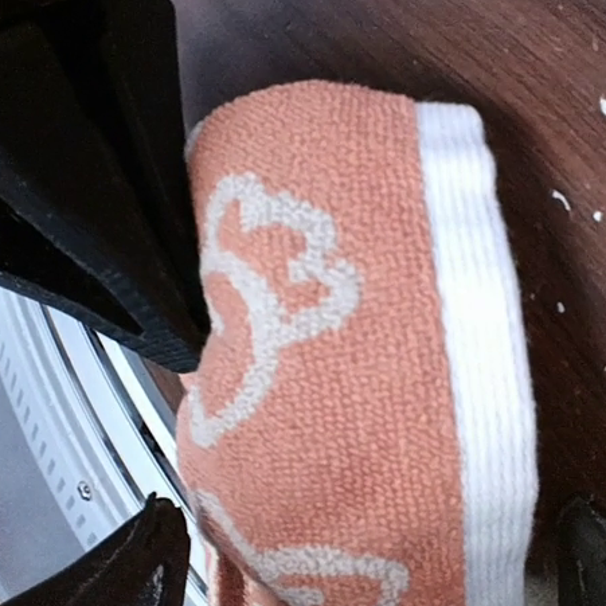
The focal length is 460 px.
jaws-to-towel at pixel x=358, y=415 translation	Left 0.002 m / up 0.043 m / back 0.011 m
